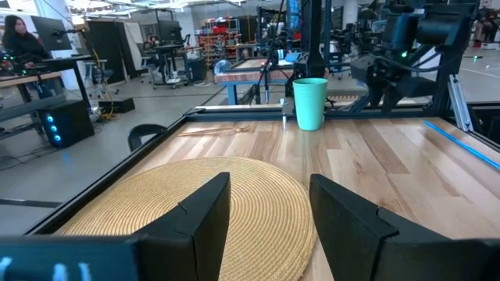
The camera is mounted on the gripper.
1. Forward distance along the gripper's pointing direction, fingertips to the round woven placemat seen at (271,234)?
168 millimeters
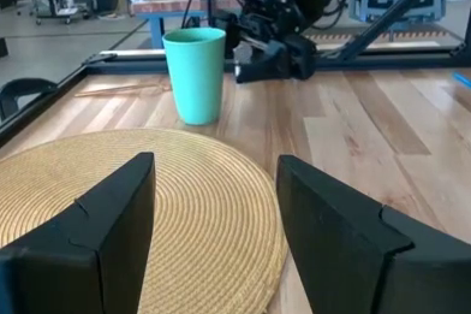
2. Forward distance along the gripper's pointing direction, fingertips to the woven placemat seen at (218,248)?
168 millimeters
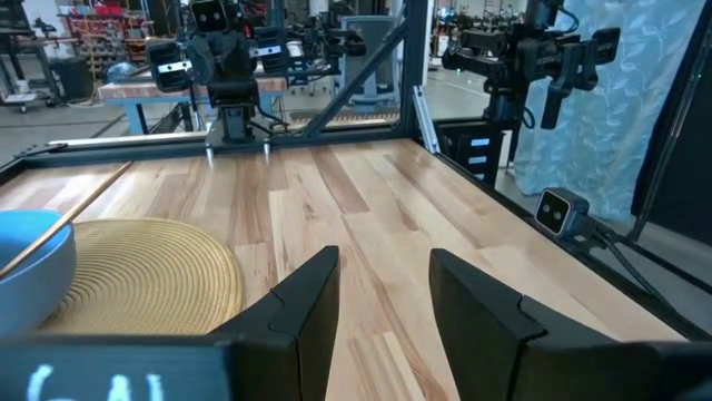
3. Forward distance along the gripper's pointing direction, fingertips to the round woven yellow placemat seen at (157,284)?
202 millimeters
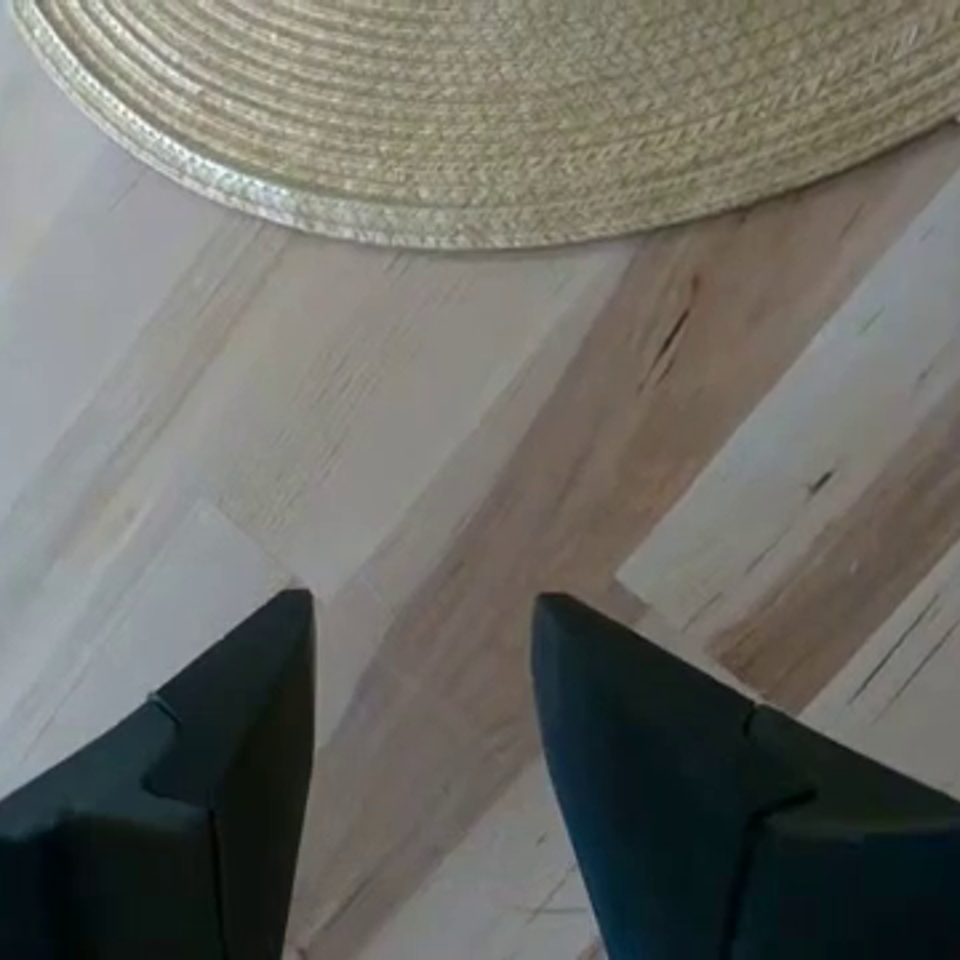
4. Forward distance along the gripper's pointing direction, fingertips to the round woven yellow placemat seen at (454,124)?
123 millimeters
